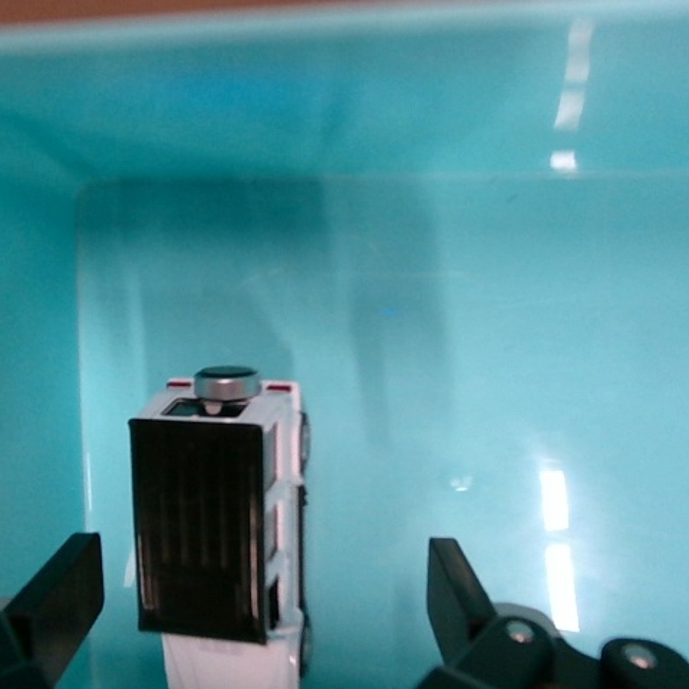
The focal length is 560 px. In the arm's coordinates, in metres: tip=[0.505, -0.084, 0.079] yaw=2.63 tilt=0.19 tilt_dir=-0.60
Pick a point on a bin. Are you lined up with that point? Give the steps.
Bin: pixel (470, 218)
Where the gripper would land: (269, 548)
Error right in the picture ≈ 0.059 m
Error up in the picture ≈ 0.099 m
Picture right, in the arm's axes = (cos(yaw), sin(yaw)) = (cos(2.63), sin(2.63)) = (-0.872, 0.490)
Picture up, in the arm's axes = (-sin(yaw), cos(yaw)) = (-0.490, -0.872)
Move = error right × picture right + error up × picture up = 0.059 × (-0.872, 0.490) + 0.099 × (-0.490, -0.872) = (-0.100, -0.057) m
New position = tip + move = (0.505, -0.084) + (-0.100, -0.057) = (0.405, -0.141) m
Length of the move = √((-0.100)² + (-0.057)²) = 0.115 m
Lined up (within 0.02 m)? 0.115 ≥ 0.02, so no
